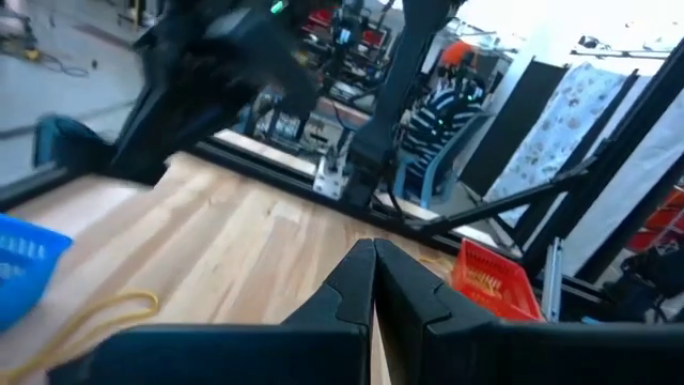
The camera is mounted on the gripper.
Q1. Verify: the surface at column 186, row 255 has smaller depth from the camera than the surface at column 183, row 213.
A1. yes

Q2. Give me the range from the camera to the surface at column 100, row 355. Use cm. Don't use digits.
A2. four centimetres

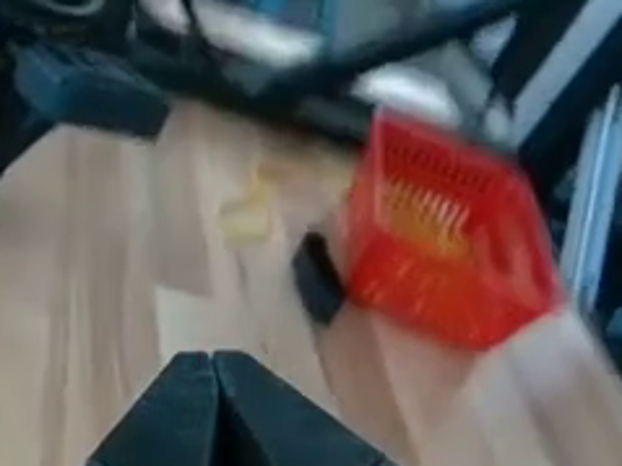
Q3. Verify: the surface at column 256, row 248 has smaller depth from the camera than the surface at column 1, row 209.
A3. no

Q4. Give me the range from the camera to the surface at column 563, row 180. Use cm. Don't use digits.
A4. sixty-eight centimetres

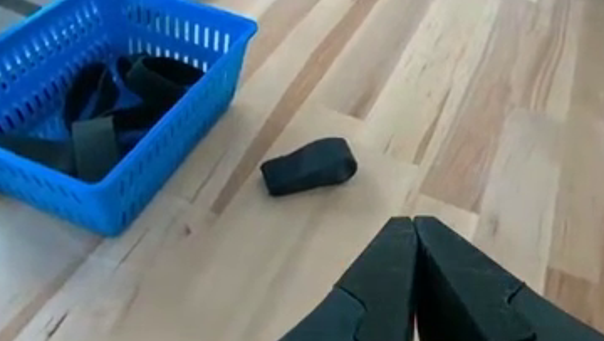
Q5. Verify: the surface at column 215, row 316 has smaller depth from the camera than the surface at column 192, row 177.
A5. yes

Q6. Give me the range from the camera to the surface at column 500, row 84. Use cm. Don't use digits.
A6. forty centimetres

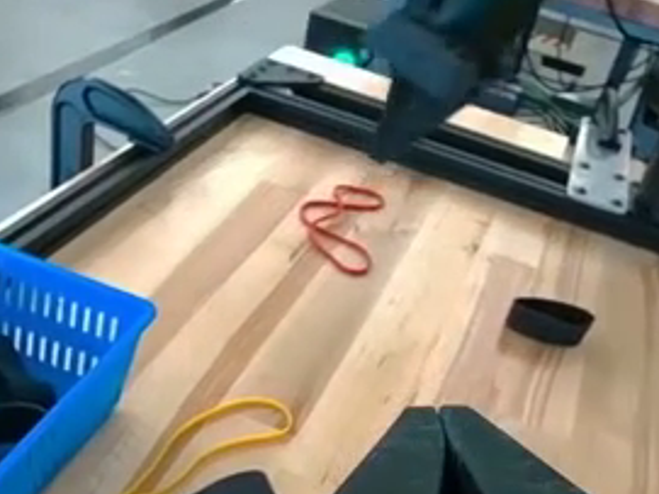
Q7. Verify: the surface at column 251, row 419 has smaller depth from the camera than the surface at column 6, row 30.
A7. yes

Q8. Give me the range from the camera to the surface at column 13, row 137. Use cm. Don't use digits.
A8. two hundred forty centimetres

